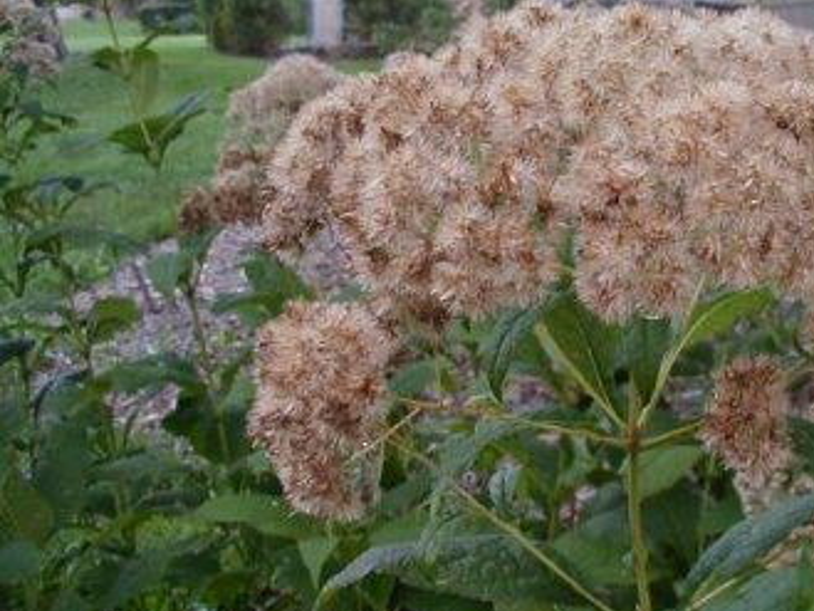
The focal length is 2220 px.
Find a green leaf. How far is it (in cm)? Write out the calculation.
Position in the image: (456, 567)
Edge pixels: (335, 575), (560, 587)
Size in pixels = √((560 - 335)² + (587 - 575)²) = 225 px
Actual size ≈ 5.8 cm
Distance = focal length × actual size / size in pixels = 2220 × 5.8 / 225 = 57.2 cm
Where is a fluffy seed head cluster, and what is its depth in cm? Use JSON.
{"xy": [637, 201], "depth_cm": 49.5}
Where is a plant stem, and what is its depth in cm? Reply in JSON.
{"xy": [510, 533], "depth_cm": 58.2}
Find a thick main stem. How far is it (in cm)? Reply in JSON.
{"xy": [637, 520], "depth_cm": 54.7}
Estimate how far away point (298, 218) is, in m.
0.586
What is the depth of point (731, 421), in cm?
51.4
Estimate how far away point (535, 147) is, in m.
0.527
